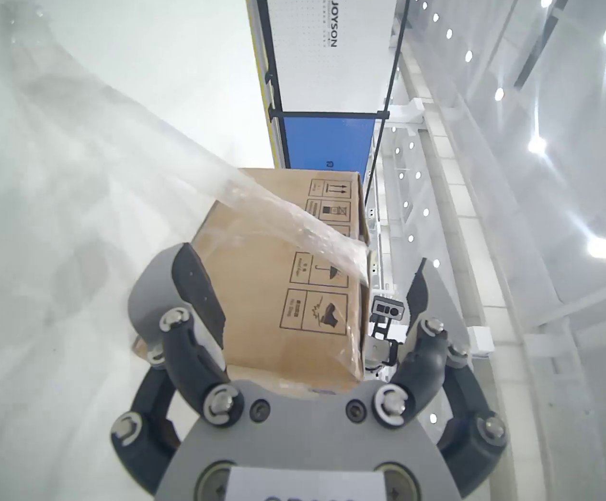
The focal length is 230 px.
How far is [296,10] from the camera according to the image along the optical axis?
1555mm

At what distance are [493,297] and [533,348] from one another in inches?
46.19

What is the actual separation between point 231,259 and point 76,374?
0.13 m

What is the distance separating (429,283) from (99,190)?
0.625ft

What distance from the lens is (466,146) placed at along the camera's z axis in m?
5.63

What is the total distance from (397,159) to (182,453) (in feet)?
28.36

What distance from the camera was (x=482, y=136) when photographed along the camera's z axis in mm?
5106

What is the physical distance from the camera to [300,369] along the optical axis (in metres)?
0.15

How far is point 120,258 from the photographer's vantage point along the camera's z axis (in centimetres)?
15.2

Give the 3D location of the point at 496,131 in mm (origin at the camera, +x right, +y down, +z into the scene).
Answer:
(4298, -2644, 4715)

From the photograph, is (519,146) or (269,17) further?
(519,146)

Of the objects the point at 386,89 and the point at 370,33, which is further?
the point at 386,89

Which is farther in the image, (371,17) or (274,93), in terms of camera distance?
(274,93)

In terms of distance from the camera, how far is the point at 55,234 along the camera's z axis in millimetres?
113

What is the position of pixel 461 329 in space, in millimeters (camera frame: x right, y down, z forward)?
(61, 30, 84)

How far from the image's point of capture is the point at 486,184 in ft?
16.79

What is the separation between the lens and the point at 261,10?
62.51 inches

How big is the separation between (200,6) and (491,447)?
14.23 inches

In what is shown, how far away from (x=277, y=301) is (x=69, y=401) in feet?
0.45

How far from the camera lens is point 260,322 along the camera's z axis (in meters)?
0.17

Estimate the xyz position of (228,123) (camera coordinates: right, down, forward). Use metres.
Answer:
(-0.095, -0.163, 0.289)

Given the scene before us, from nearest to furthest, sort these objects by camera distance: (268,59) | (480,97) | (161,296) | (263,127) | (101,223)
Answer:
(161,296) < (101,223) < (263,127) < (268,59) < (480,97)

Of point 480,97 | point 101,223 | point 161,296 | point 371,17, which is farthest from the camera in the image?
point 480,97
